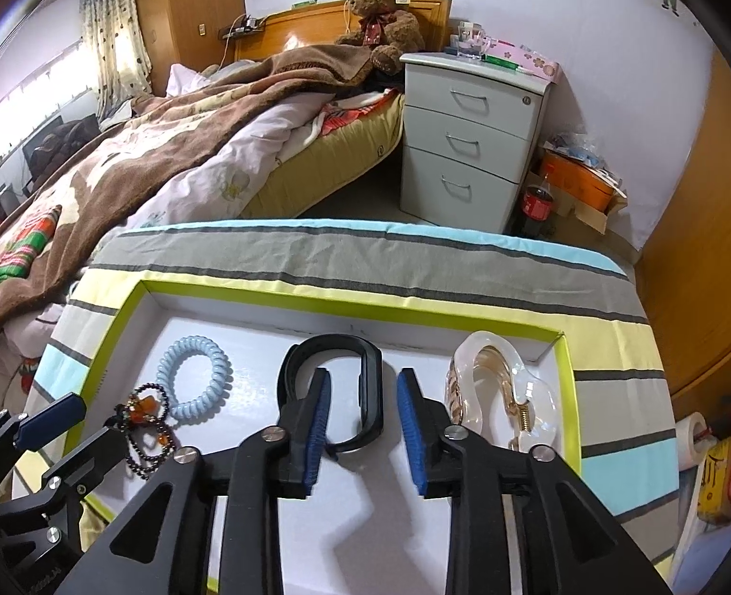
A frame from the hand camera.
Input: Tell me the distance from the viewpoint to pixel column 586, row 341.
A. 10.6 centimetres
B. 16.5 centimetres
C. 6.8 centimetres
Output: B. 16.5 centimetres
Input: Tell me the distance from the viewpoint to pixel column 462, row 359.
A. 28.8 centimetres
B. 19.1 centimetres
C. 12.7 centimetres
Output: C. 12.7 centimetres
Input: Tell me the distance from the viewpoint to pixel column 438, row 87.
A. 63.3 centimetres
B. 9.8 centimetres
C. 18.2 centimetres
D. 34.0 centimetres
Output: A. 63.3 centimetres
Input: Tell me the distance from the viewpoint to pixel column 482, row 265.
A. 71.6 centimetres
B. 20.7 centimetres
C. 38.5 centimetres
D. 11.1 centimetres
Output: B. 20.7 centimetres
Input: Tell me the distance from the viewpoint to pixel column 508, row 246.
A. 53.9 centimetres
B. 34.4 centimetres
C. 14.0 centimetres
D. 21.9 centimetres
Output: D. 21.9 centimetres
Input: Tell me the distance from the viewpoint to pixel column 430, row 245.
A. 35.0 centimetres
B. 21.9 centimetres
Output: B. 21.9 centimetres
